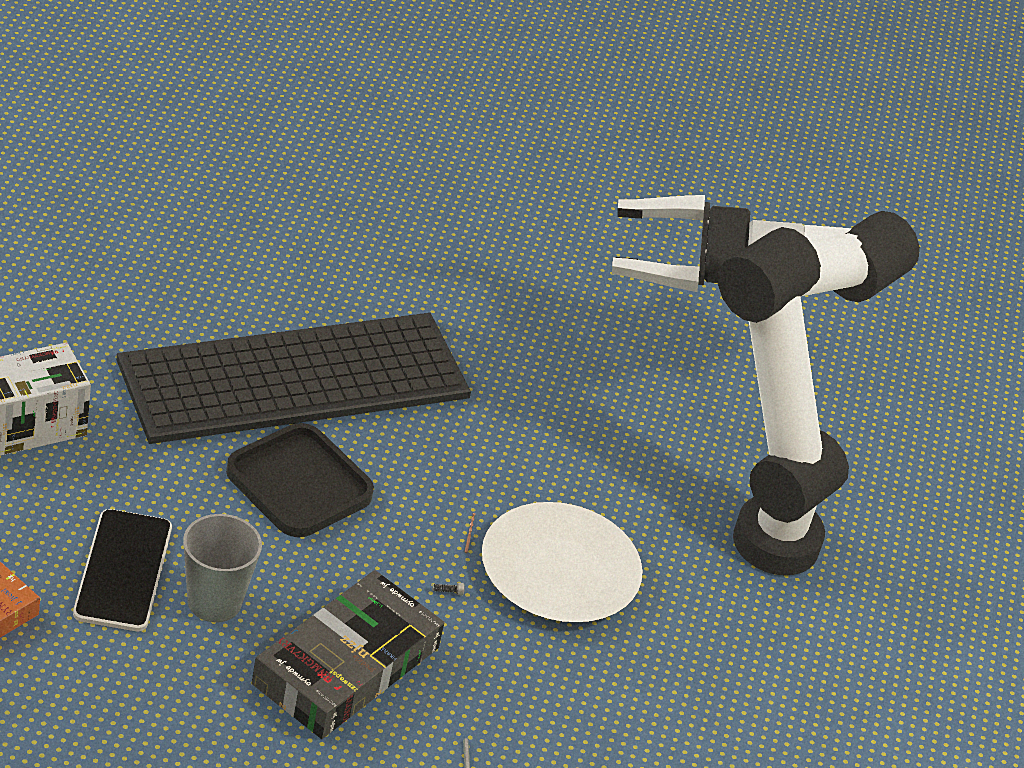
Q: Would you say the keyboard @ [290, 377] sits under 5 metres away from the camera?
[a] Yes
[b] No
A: a
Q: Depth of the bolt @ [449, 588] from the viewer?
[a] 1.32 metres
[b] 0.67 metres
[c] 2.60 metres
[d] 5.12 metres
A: c
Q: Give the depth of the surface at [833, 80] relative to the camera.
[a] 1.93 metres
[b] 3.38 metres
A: b
